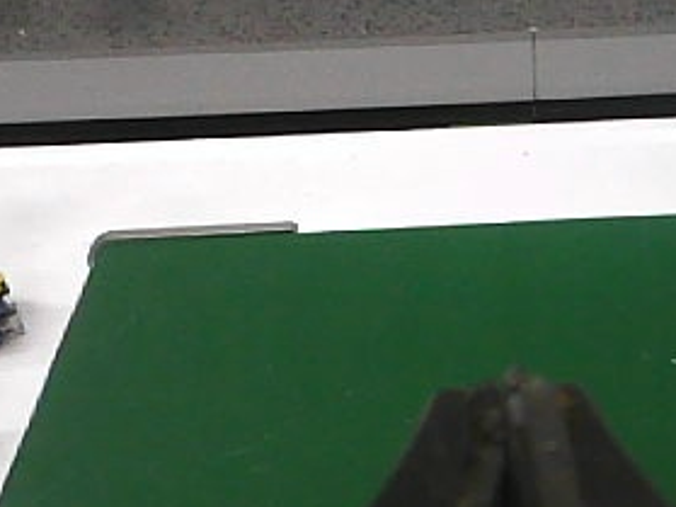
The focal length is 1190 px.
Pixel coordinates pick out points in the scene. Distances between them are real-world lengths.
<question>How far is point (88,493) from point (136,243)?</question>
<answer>About 11.6 cm, straight-line.</answer>
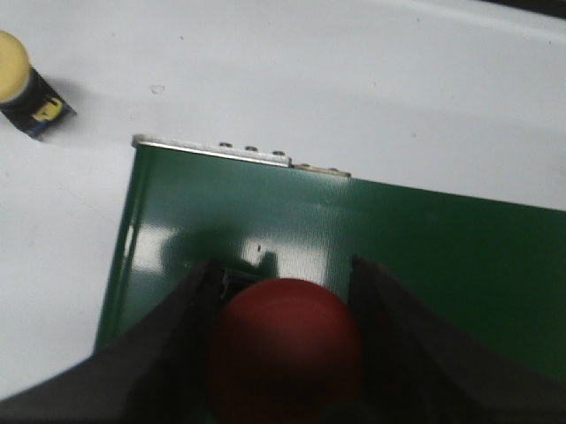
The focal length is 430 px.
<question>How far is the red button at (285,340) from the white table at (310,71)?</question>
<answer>About 23.9 cm, straight-line.</answer>
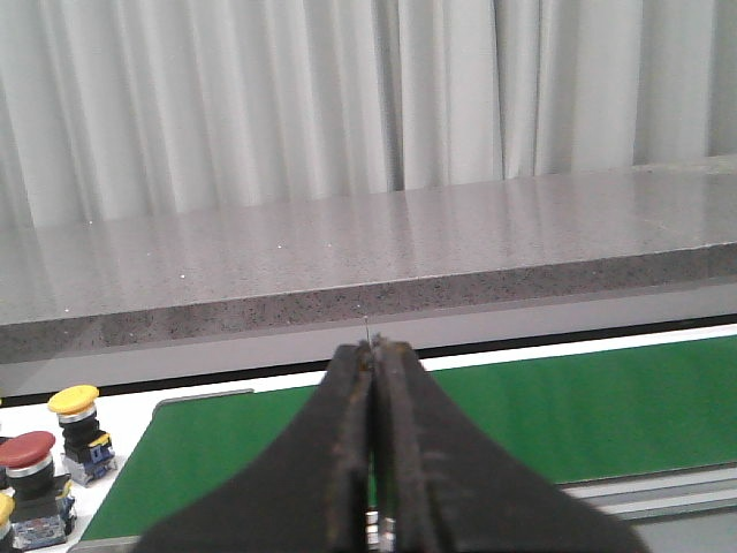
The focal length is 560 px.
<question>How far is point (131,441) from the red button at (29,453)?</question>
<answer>About 14.7 cm, straight-line.</answer>
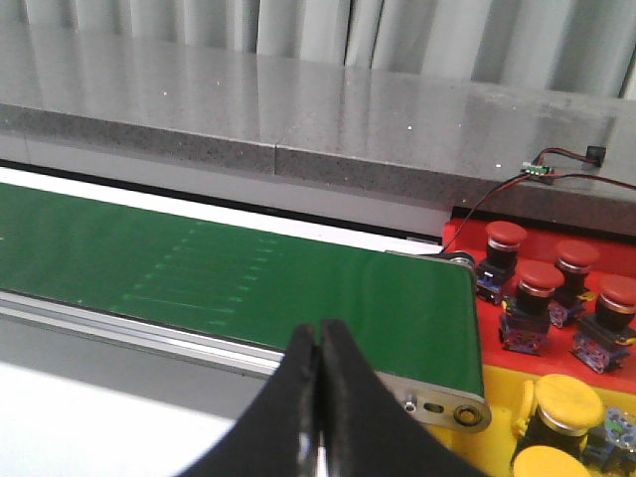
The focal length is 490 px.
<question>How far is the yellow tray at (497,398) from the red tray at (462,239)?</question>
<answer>About 24.1 cm, straight-line.</answer>
